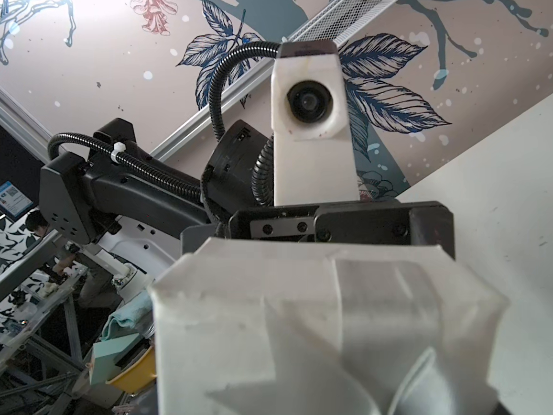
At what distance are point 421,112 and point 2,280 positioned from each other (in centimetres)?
103.1

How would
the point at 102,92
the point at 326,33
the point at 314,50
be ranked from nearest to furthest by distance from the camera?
the point at 314,50 < the point at 326,33 < the point at 102,92

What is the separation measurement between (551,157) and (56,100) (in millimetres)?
914

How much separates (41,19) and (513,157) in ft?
2.89

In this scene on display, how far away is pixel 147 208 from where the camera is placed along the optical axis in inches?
13.06

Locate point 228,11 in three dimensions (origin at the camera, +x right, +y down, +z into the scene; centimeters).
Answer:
(-8.5, -34.2, 60.4)

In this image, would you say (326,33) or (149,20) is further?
(149,20)

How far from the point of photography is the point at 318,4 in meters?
0.58

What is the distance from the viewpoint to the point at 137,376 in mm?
801

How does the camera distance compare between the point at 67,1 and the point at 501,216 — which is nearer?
the point at 501,216

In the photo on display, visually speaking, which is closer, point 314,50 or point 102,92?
point 314,50

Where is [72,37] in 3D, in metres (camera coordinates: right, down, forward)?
(-0.375, -0.299, 0.648)

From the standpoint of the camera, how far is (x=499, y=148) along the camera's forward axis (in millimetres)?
548

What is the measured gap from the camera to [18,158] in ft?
2.77

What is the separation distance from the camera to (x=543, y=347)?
0.31 metres

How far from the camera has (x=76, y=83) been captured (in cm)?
68.5

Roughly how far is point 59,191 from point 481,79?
28.63 inches

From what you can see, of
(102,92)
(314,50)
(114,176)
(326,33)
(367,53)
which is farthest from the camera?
(102,92)

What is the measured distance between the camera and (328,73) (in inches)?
5.51

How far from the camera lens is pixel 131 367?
787 millimetres

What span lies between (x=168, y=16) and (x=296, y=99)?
585 millimetres

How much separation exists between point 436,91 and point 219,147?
56.8 centimetres

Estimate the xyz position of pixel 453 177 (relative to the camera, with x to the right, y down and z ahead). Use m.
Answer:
(0.346, -0.054, 0.584)
